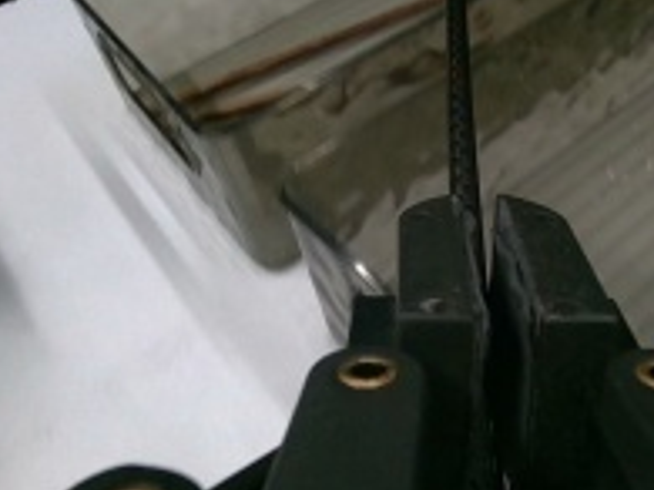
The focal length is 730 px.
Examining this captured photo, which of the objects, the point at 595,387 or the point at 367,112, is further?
the point at 367,112

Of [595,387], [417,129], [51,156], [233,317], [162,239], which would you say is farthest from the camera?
[51,156]

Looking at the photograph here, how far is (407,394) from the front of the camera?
0.218 feet

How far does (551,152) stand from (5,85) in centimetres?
29.6

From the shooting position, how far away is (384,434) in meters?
0.061

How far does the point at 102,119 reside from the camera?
0.378 meters

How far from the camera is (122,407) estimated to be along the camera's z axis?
0.269 metres

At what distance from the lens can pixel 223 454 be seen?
0.250 m

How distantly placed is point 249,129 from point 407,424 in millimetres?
187

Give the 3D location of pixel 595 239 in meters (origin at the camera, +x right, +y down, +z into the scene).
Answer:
(0.103, -0.002, 0.272)

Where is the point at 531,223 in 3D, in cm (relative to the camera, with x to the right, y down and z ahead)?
(2.6, -0.3, 9.2)

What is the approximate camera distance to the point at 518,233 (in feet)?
0.293

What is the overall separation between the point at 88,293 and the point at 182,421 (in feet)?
0.251

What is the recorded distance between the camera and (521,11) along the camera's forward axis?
275 mm

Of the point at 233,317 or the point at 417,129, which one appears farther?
the point at 233,317

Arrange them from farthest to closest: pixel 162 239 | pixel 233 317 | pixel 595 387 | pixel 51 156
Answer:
1. pixel 51 156
2. pixel 162 239
3. pixel 233 317
4. pixel 595 387

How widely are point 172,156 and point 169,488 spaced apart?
0.912ft

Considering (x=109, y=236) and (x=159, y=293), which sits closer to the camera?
(x=159, y=293)

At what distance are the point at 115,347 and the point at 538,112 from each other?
186mm

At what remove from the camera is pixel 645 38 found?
0.295 metres

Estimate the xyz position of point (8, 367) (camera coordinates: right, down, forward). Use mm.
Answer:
(-119, 46, 291)

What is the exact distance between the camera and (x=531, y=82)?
265 millimetres
